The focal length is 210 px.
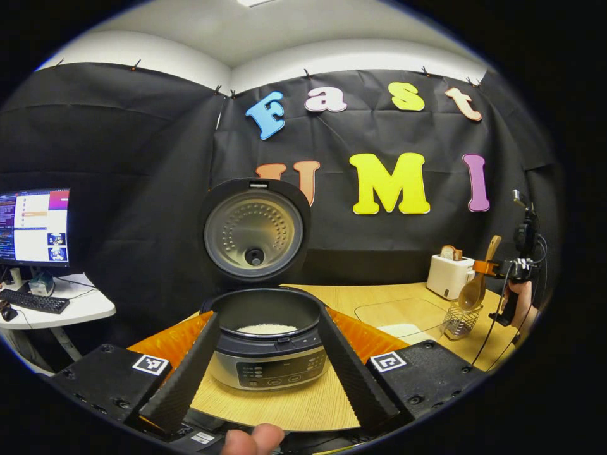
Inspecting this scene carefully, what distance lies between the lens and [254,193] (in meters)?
0.32

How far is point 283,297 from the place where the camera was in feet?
1.11

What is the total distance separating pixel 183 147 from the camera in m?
0.83

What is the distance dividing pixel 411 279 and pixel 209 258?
80.7 cm

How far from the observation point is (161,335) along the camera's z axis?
8.1cm

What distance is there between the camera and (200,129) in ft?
2.95

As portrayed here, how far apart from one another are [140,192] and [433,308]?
124.9cm

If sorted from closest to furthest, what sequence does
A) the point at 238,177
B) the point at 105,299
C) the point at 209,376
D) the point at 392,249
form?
the point at 209,376, the point at 105,299, the point at 392,249, the point at 238,177

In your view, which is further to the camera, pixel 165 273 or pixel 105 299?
pixel 165 273

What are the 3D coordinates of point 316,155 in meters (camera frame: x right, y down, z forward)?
(0.066, -0.363, 0.842)

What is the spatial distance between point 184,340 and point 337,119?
99.4 centimetres

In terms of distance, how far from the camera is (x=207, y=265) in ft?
1.06

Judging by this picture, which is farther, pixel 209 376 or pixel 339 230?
pixel 339 230

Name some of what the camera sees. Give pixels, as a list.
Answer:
- monitor (28,226)
- clear tray (399,315)
- light wood worktop (272,404)
- small white side table (80,308)

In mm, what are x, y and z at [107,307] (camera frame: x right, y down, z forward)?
(-519, 254, 307)

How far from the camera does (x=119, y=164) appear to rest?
0.55 m

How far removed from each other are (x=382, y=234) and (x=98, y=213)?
1.19 metres

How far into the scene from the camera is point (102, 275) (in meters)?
0.52
